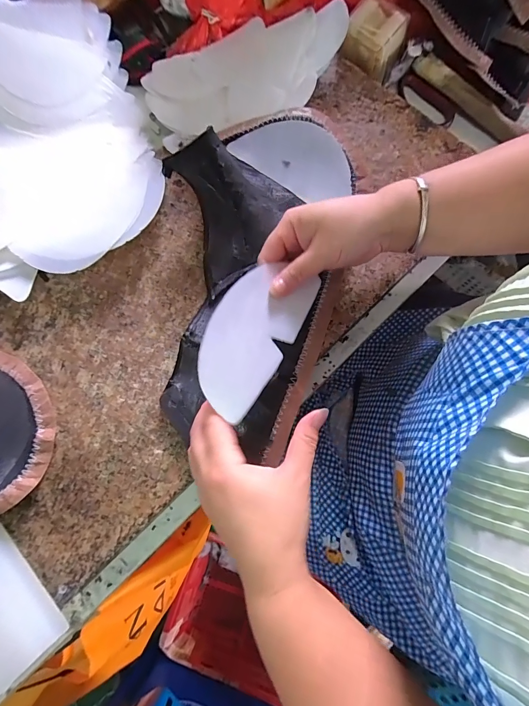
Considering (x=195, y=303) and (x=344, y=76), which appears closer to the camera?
(x=195, y=303)

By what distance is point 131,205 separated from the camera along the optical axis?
355mm

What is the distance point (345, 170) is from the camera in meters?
0.37

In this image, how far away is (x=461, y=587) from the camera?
168mm

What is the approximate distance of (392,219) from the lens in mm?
274

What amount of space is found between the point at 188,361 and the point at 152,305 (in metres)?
0.07

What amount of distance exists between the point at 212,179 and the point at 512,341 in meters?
0.27

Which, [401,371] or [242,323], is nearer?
[242,323]

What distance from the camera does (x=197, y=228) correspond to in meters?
0.37

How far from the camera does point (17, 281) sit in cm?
34.5

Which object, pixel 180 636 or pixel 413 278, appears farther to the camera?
pixel 180 636

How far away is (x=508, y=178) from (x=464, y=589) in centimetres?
27.9

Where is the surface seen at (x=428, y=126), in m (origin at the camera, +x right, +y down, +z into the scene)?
(0.183, -0.253, 0.385)

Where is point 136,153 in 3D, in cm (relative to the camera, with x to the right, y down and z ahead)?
(-14.6, -22.7, 39.2)

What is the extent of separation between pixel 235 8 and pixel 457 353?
0.48 m

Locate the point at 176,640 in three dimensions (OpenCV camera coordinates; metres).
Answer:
(-0.226, 0.739, 0.885)

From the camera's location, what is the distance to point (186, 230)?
1.209 feet

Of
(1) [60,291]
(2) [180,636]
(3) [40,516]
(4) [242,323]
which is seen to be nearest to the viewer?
(4) [242,323]

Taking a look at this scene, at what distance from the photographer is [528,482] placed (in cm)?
16.1

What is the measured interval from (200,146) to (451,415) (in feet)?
0.95

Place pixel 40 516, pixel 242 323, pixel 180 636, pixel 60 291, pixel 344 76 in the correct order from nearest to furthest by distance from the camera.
1. pixel 242 323
2. pixel 40 516
3. pixel 60 291
4. pixel 344 76
5. pixel 180 636

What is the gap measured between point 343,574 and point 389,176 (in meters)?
0.45

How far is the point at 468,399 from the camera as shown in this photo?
0.663 feet
